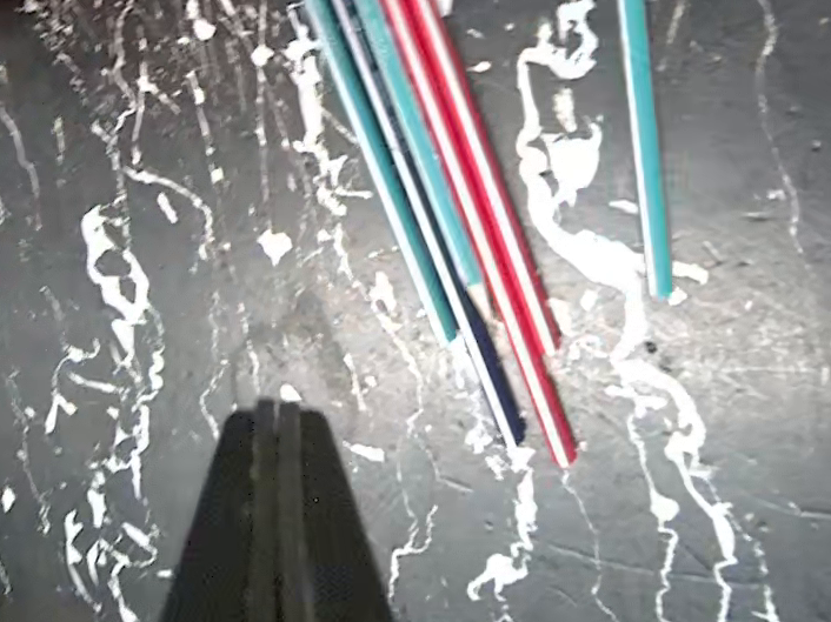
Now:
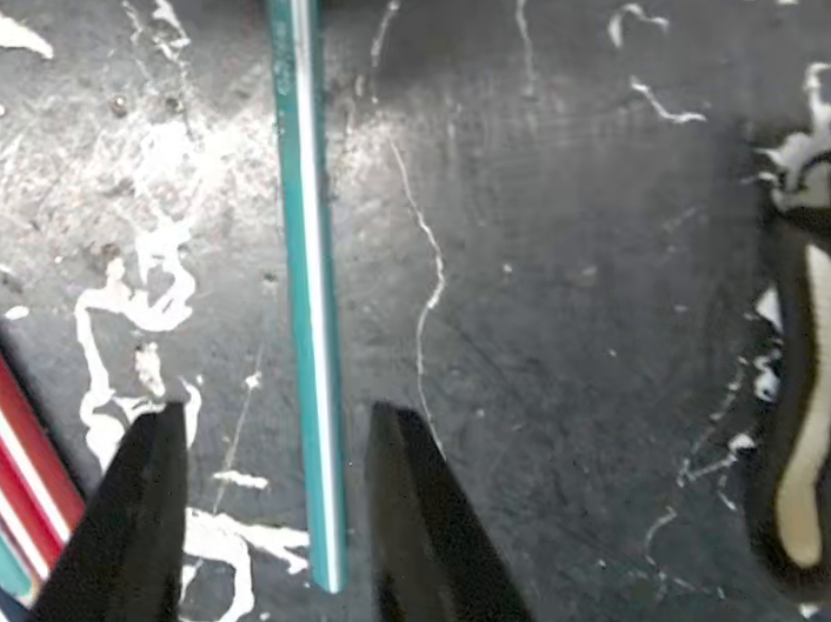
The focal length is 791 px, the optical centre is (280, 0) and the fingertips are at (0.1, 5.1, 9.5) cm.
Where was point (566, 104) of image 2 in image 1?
out of view
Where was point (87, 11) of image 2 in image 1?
out of view
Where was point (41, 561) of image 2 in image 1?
[490, 261]
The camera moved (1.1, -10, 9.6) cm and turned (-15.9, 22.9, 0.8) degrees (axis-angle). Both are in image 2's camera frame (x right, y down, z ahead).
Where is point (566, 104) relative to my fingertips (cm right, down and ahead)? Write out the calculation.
In image 1: out of view, so can't triangulate
Depth by eye ≈ 12.3 cm
Right of the camera = (x − centre x) × depth / focal length = (566 − 280) × 12.3 / 791 = 4.4 cm
Down from the camera = (y − centre y) × depth / focal length = (104 − 0) × 12.3 / 791 = 1.6 cm
Offset = (right, down, depth) − fingertips = (4.4, 1.6, 12.3) − (0.1, 5.1, 9.5) = (4.3, -3.5, 2.8) cm
Is that point where the fingertips would close? no
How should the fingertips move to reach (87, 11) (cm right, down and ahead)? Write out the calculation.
In image 1: out of view, so can't triangulate
Depth by eye ≈ 11.9 cm
Right of the camera = (x − centre x) × depth / focal length = (87 − 280) × 11.9 / 791 = -2.9 cm
Down from the camera = (y − centre y) × depth / focal length = (11 − 0) × 11.9 / 791 = 0.2 cm
Offset = (right, down, depth) − fingertips = (-2.9, 0.2, 11.9) − (0.1, 5.1, 9.5) = (-3.0, -4.9, 2.4) cm
Is that point where the fingertips would close? no
